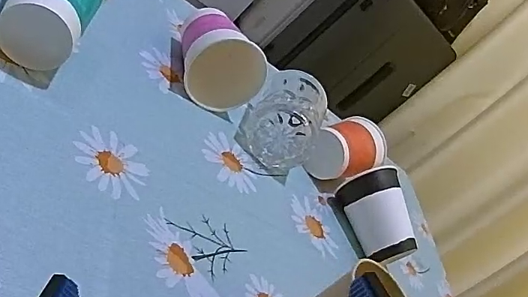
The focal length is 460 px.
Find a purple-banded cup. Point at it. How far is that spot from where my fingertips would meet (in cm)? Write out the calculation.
Where the fingertips would meet: pixel (215, 284), depth ≈ 13.1 cm
Purple-banded cup: pixel (217, 67), depth ≈ 40.1 cm
Forward = object depth - fingertip depth = 40.1 - 13.1 = 27.0 cm
Right of the fingertips ≈ 0.1 cm
Down from the fingertips ≈ -11.8 cm
Total distance = sqrt(forward^2 + right^2 + down^2) = sqrt(27.0^2 + 0.1^2 + (-11.8)^2) = 29.5 cm
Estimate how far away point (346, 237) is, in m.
0.47
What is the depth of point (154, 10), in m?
0.48
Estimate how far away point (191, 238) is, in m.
0.31
